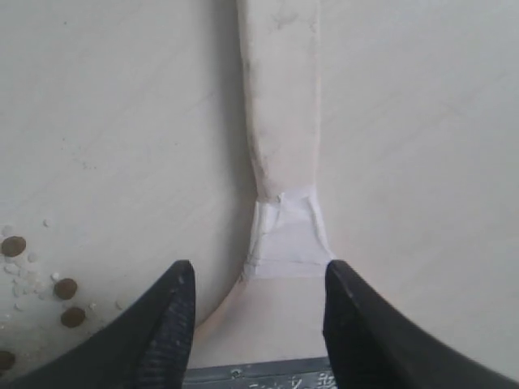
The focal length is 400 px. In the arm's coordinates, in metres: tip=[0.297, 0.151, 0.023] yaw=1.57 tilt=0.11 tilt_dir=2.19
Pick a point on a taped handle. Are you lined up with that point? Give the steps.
Taped handle: at (280, 121)
Where the gripper would land: (255, 251)
Offset right in the picture ≈ 0.008 m
Offset up in the picture ≈ 0.047 m
Picture right, in the arm's axes = (cos(yaw), sin(yaw)) = (cos(1.57), sin(1.57)) = (0.001, 1.000)
Picture up, in the arm's axes = (-sin(yaw), cos(yaw)) = (-1.000, 0.001)
Move = offset right × picture right + offset up × picture up = 0.008 × (0.001, 1.000) + 0.047 × (-1.000, 0.001) = (-0.047, 0.008) m
Goal = tip + move = (0.297, 0.151) + (-0.047, 0.008) = (0.250, 0.159) m
Distance to move = √((-0.047)² + 0.008²) = 0.048 m
Lined up (within 0.02 m)? 0.048 ≥ 0.02, so no
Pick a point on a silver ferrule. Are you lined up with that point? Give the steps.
Silver ferrule: at (290, 235)
Where the gripper would land: (255, 251)
Offset right in the picture ≈ 0.013 m
Offset up in the picture ≈ 0.006 m
Picture right, in the arm's axes = (cos(yaw), sin(yaw)) = (cos(1.57), sin(1.57)) = (0.001, 1.000)
Picture up, in the arm's axes = (-sin(yaw), cos(yaw)) = (-1.000, 0.001)
Move = offset right × picture right + offset up × picture up = 0.013 × (0.001, 1.000) + 0.006 × (-1.000, 0.001) = (-0.006, 0.013) m
Goal = tip + move = (0.297, 0.151) + (-0.006, 0.013) = (0.291, 0.164) m
Distance to move = √((-0.006)² + 0.013²) = 0.014 m
Lined up (within 0.02 m)? 0.014 < 0.02, so yes
